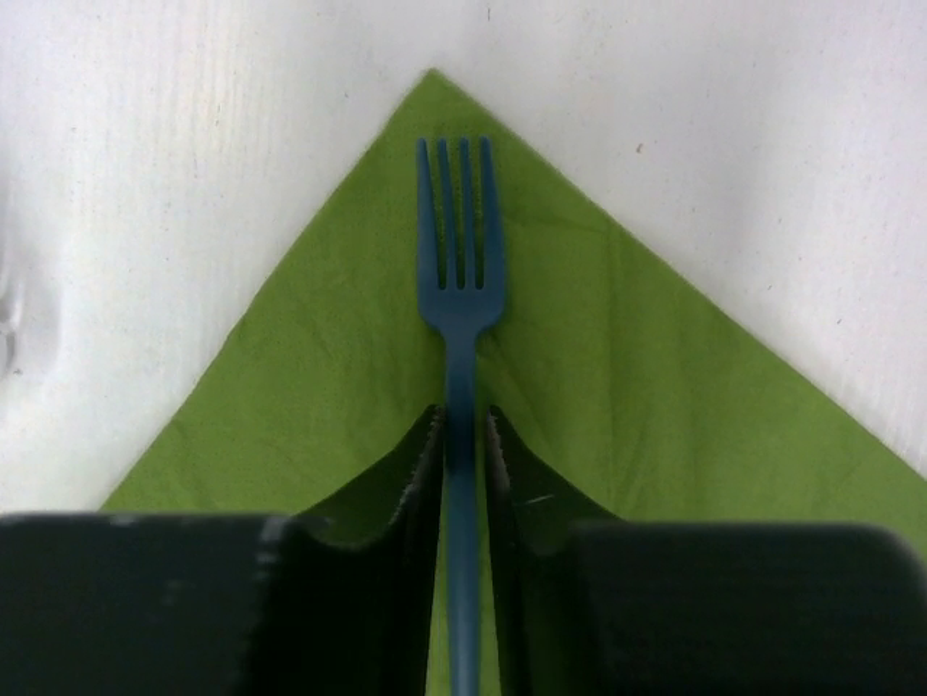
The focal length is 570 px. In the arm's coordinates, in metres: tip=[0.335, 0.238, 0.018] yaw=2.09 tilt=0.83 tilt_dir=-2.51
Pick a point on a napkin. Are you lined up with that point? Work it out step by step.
Napkin: at (623, 390)
Where the gripper would land if lowered straight down: (465, 416)
Error right in the image ≈ 0.041 m
Error up in the image ≈ 0.007 m
Image right, in the arm's axes = (cos(yaw), sin(yaw)) = (cos(2.09), sin(2.09)) = (-0.496, 0.868)
Image up, in the arm's axes = (-sin(yaw), cos(yaw)) = (-0.868, -0.496)
Move = error right × image right + error up × image up = 0.041 × (-0.496, 0.868) + 0.007 × (-0.868, -0.496) = (-0.026, 0.032) m
Target = tip + move = (0.335, 0.238) + (-0.026, 0.032) = (0.309, 0.270) m
Distance to move = √((-0.026)² + 0.032²) = 0.041 m
Lined up (within 0.02 m)? 0.041 ≥ 0.02, so no
